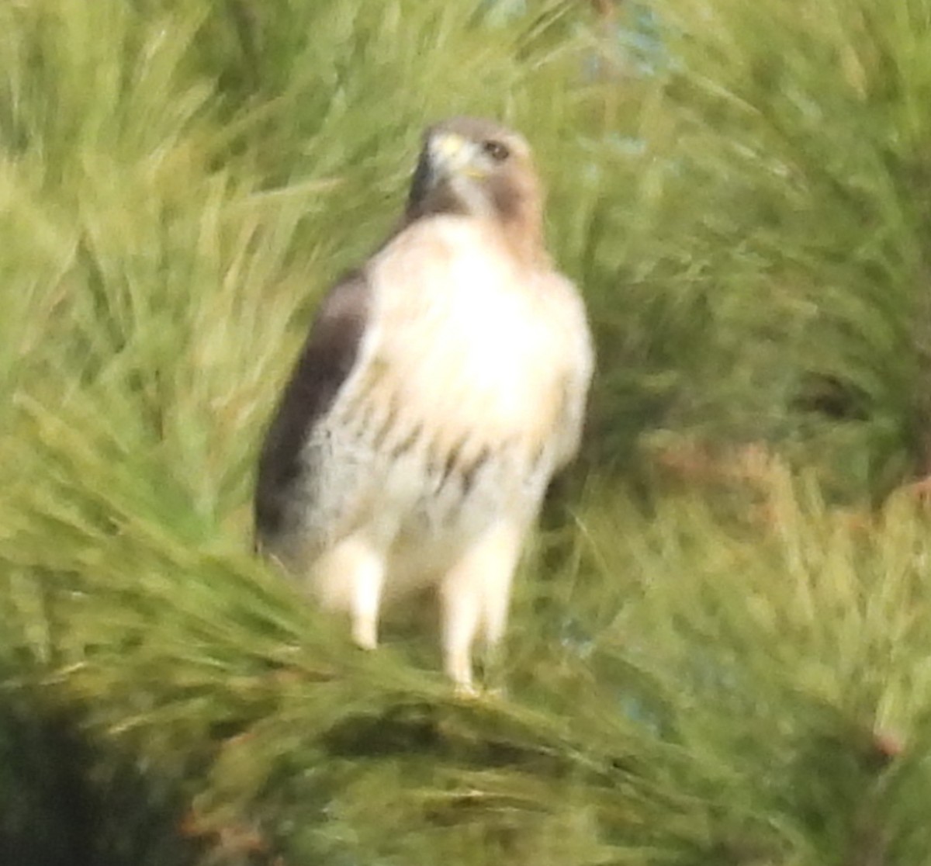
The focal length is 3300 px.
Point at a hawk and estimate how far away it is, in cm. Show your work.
Location: (432, 401)
Endpoints: (367, 643), (502, 126)
Apparent size = √((502 - 367)² + (643 - 126)²) = 534 px
True size ≈ 42.0 cm
Depth = focal length · true size / apparent size = 3300 · 42.0 / 534 = 259.6 cm
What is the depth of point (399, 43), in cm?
265.9
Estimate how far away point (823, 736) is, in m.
1.994
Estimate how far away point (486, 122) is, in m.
2.603
